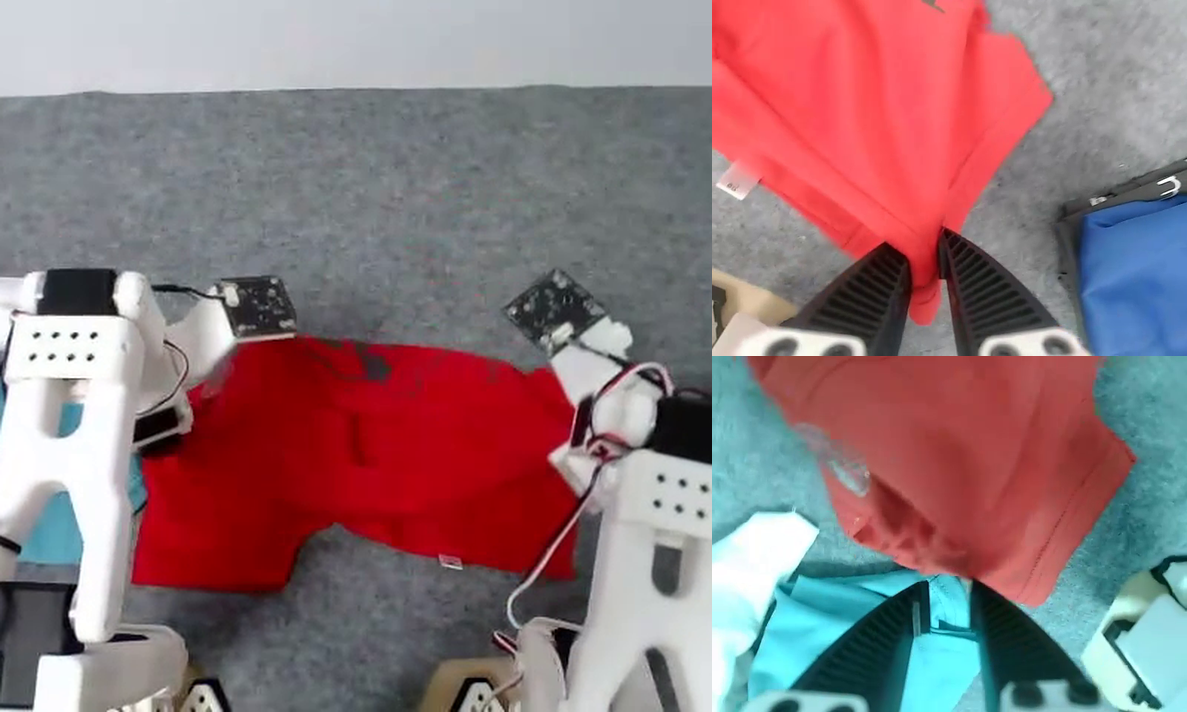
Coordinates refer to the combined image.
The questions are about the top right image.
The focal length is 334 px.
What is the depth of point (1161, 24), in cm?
21.3
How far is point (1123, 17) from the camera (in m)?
0.21
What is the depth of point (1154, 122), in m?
0.23
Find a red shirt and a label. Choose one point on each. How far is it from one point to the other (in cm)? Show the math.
Red shirt: pixel (860, 110), depth ~ 16.2 cm
Label: pixel (731, 180), depth ~ 18.4 cm
Offset in the image plane ~ 8.5 cm
Depth offset = 18.4 - 16.2 = 2.2 cm
Total distance = sqrt(offset in the image plane**2 + depth offset**2) = sqrt(8.5**2 + 2.2**2) = 8.8 cm
